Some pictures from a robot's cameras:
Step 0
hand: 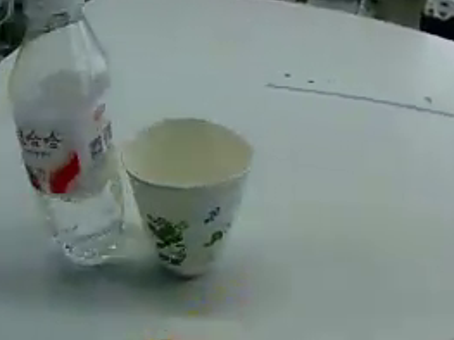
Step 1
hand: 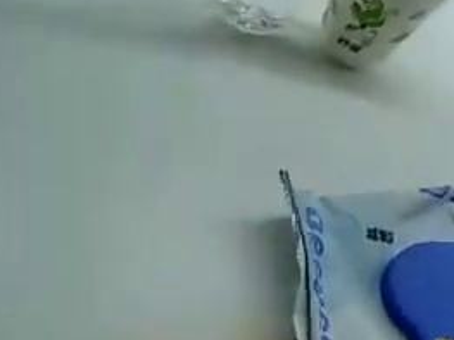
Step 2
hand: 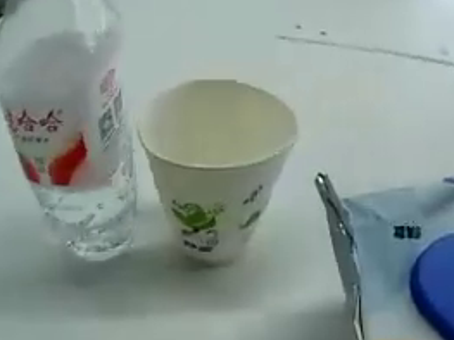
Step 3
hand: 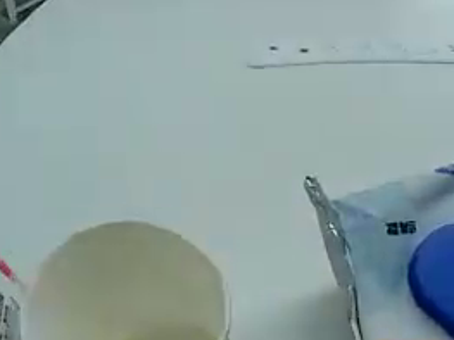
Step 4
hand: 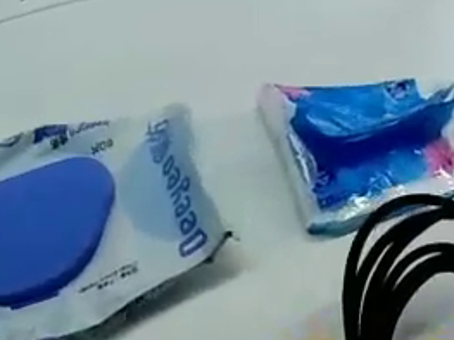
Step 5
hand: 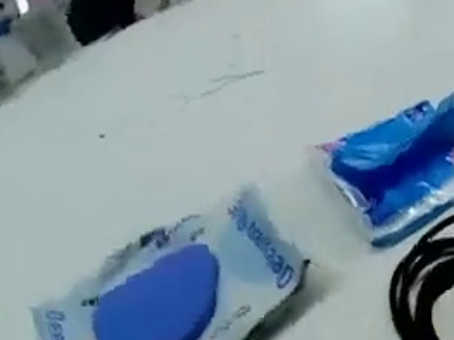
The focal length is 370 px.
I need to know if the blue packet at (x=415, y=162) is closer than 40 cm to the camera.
yes
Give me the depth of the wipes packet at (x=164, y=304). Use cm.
23.5 cm
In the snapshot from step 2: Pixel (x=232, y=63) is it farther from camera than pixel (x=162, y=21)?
no
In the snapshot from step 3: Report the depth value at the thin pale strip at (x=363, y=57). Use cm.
36.5 cm
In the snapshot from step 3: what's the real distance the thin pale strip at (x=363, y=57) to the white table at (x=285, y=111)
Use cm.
13.5 cm
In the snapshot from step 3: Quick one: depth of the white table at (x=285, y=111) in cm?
30.3 cm
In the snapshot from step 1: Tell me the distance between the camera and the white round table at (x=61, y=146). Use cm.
15.6 cm
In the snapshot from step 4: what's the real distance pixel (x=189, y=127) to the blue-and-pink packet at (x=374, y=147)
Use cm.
11.1 cm
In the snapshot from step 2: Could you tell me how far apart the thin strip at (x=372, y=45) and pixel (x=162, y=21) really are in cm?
27.9 cm
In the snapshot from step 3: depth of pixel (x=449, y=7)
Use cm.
51.2 cm
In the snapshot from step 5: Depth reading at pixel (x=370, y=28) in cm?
48.6 cm
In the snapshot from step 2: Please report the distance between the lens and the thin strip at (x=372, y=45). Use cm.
44.3 cm
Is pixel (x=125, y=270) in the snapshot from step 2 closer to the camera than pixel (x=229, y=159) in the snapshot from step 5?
yes
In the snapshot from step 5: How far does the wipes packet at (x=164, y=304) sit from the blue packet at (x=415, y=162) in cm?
20.7 cm
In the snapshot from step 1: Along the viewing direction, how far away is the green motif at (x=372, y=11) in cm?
19.1 cm
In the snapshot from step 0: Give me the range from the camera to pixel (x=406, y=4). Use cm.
272.5 cm
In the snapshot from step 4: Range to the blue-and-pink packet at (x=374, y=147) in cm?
20.7 cm
